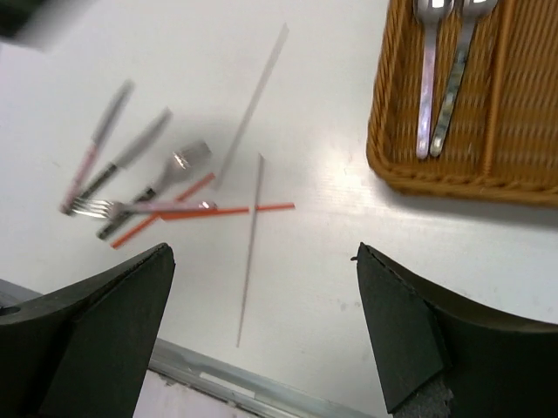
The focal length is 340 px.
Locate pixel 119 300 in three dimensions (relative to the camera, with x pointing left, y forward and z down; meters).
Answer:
(0.047, 0.099, 0.025)

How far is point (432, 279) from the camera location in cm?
34.1

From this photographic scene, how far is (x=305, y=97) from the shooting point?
1.369 feet

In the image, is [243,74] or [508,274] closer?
[508,274]

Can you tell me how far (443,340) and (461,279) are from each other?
298 millimetres

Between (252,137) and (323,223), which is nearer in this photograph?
(323,223)

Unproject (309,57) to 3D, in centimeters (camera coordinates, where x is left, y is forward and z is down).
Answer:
(-3.7, 42.3, -19.6)

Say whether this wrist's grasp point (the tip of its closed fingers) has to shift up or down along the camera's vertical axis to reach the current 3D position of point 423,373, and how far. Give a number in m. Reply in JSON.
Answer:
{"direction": "down", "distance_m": 0.023}

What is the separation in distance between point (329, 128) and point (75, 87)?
0.45 meters

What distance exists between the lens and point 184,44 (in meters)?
0.49

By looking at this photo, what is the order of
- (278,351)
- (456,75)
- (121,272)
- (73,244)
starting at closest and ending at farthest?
(121,272) < (456,75) < (278,351) < (73,244)

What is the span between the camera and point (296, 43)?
43.2 cm

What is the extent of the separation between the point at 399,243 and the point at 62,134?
553mm

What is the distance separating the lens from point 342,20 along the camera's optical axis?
1.362 feet

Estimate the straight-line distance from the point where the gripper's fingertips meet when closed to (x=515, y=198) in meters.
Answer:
0.24

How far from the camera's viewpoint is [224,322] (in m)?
0.41

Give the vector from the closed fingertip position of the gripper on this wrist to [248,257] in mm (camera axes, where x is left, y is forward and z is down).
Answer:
(32, 266, 36)

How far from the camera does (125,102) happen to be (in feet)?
1.71

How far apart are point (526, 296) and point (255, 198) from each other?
0.974 ft

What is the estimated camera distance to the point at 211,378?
1.353ft

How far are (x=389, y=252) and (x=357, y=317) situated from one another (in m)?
0.08

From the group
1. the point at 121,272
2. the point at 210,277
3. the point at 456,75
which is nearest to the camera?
the point at 121,272

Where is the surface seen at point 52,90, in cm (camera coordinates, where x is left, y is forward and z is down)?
(39.4, 58.6, -21.6)

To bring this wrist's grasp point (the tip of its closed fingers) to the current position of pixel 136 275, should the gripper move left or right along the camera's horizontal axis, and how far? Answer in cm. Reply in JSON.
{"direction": "left", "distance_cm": 4.0}

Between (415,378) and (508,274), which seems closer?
(415,378)

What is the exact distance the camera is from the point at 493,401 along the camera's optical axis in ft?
0.20

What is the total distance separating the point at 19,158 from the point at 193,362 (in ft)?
1.58
